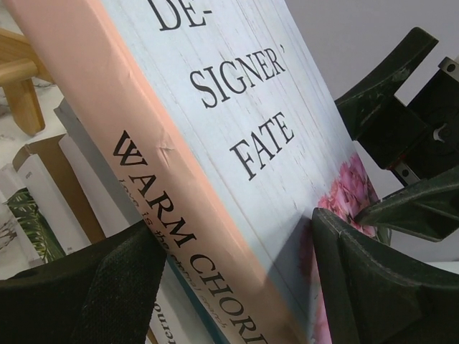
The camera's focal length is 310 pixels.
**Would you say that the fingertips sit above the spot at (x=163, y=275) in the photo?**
yes

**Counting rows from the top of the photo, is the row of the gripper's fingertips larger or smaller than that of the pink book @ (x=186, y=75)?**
larger

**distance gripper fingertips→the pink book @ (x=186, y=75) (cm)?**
6.9 centimetres

